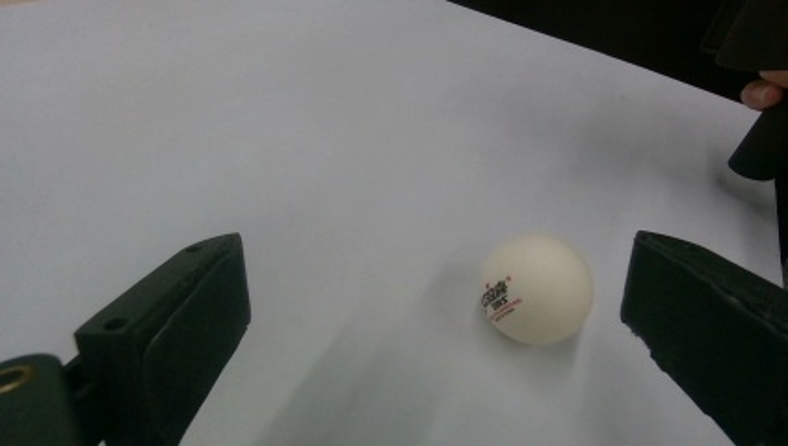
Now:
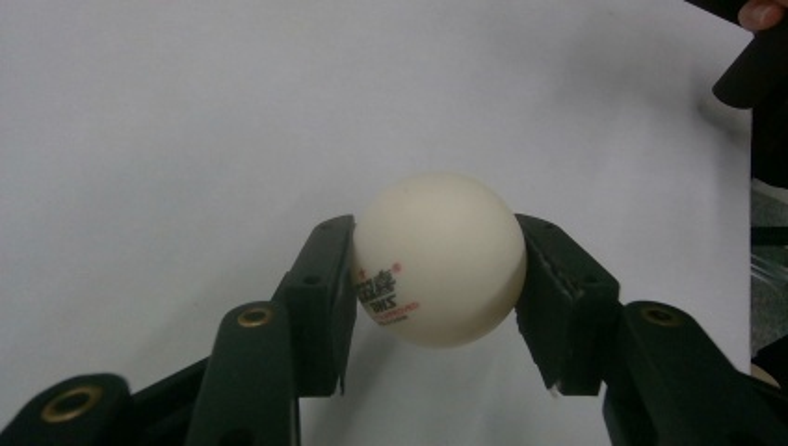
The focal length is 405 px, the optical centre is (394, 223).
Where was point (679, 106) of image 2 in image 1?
[697, 179]
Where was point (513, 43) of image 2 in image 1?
[531, 125]
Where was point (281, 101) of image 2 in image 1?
[321, 171]
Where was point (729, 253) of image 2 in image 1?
hidden
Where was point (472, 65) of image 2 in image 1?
[493, 143]
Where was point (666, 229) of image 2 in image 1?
hidden
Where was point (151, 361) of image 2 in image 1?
hidden
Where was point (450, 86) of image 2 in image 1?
[472, 160]
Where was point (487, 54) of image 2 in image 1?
[507, 134]
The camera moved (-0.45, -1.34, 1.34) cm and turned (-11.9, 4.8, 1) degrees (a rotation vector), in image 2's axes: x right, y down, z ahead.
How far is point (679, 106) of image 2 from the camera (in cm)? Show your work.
In image 1: (697, 179)
Lens distortion: small
Corrected for the turn = (697, 179) rotated by (11.9, -4.8, -1) degrees = (658, 91)
Parallax in x = 658 - 679 = -21 px
Pixels from centre = 658 - 394 = 264 px
Depth = (focal length * move right - pixels from centre * move ahead) / parallax = (405 * (-0.45) - 264 * 1.34) / (-21) = (-182.25 - 353.76) / (-21) = -536.01 / (-21) = 25.5 cm
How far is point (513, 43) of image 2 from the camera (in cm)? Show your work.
In image 1: (531, 125)
Lens distortion: small
Corrected for the turn = (531, 125) rotated by (11.9, -4.8, -1) degrees = (500, 31)
Parallax in x = 500 - 513 = -13 px
Pixels from centre = 500 - 394 = 106 px
Depth = (focal length * move right - pixels from centre * move ahead) / parallax = (405 * (-0.45) - 106 * 1.34) / (-13) = (-182.25 - 142.04) / (-13) = -324.29 / (-13) = 24.9 cm
